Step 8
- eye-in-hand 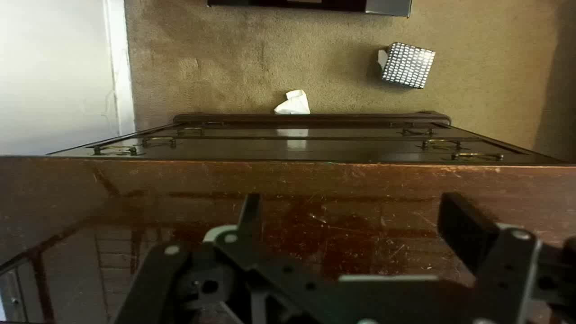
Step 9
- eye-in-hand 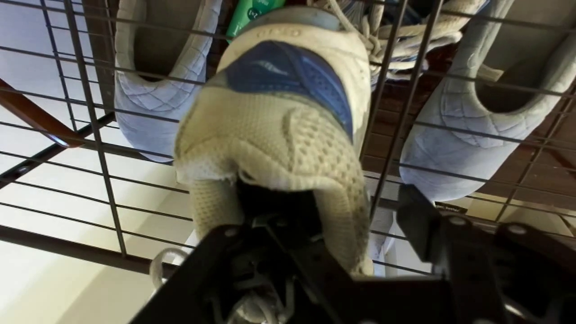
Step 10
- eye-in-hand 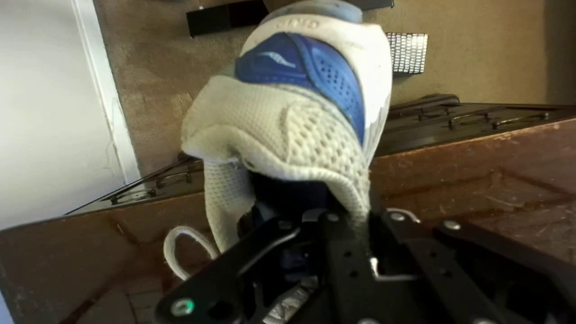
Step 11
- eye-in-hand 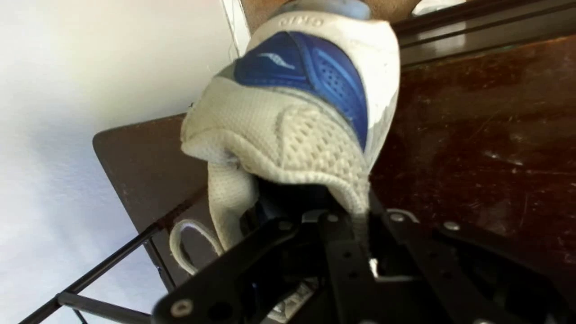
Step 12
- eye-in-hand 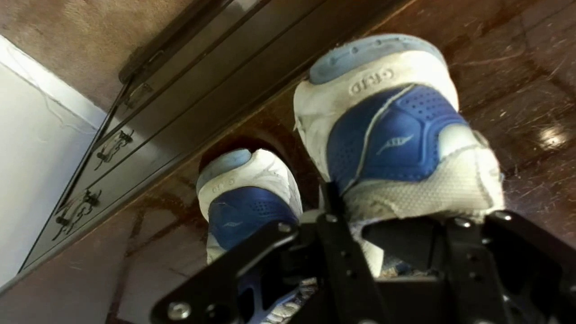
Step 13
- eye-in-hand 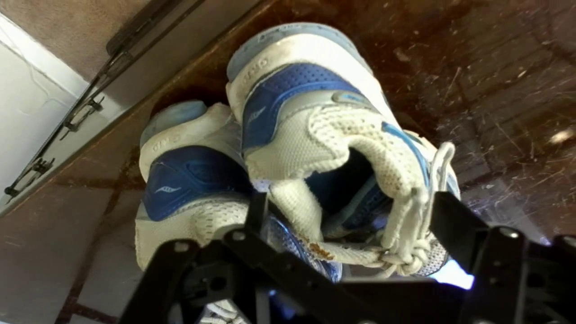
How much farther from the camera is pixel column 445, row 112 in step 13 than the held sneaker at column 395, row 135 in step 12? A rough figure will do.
14 centimetres
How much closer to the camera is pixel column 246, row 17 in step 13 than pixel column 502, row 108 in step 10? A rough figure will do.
45 centimetres
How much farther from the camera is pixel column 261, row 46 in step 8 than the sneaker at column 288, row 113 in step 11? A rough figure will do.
108 centimetres
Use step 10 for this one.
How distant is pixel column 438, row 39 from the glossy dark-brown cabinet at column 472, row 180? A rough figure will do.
approximately 90 centimetres
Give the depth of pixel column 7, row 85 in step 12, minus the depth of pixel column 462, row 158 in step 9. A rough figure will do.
64 centimetres
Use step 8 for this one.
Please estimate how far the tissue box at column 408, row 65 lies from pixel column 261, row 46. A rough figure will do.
approximately 51 centimetres
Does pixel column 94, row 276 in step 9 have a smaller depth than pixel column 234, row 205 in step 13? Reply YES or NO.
NO
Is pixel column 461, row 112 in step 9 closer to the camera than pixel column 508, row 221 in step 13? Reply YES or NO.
YES
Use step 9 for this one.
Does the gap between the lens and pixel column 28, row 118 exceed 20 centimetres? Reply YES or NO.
YES
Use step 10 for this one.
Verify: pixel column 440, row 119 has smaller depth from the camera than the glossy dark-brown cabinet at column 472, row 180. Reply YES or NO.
NO
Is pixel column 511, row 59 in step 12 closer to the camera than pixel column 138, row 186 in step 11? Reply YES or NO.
YES
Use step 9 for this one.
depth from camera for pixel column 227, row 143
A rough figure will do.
approximately 10 centimetres
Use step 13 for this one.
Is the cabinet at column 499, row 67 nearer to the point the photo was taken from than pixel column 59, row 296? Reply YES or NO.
YES
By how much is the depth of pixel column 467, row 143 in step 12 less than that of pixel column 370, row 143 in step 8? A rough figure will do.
59 centimetres
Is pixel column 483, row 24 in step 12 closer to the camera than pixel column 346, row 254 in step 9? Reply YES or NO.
NO
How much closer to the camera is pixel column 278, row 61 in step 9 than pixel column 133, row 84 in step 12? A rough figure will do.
75 centimetres
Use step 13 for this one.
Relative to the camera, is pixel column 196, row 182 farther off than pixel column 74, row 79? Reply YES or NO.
NO
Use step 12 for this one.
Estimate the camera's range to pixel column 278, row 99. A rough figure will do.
approximately 27 centimetres
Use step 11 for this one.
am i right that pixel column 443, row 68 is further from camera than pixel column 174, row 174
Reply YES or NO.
NO
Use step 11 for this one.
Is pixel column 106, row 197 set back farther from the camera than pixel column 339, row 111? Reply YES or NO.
YES
